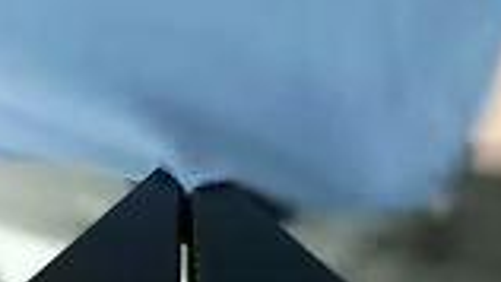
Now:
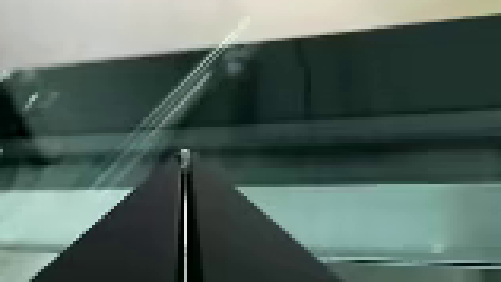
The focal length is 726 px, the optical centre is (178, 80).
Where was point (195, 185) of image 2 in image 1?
on the gripper
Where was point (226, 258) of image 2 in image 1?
on the gripper
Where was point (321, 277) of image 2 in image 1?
on the gripper
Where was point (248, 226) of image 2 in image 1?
on the gripper
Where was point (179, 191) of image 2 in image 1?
on the gripper
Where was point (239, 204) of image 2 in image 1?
on the gripper
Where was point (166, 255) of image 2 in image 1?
on the gripper
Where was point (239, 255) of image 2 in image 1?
on the gripper
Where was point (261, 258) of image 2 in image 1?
on the gripper
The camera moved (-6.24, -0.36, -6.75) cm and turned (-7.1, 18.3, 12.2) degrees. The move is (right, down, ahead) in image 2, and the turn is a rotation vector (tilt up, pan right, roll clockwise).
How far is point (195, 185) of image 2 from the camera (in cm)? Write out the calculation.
Same point in image 1: it moves with the camera, so can't triangulate
Depth ~ 17.5 cm
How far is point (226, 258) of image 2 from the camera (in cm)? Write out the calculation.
Same point in image 1: it moves with the camera, so can't triangulate
Depth ~ 13.7 cm
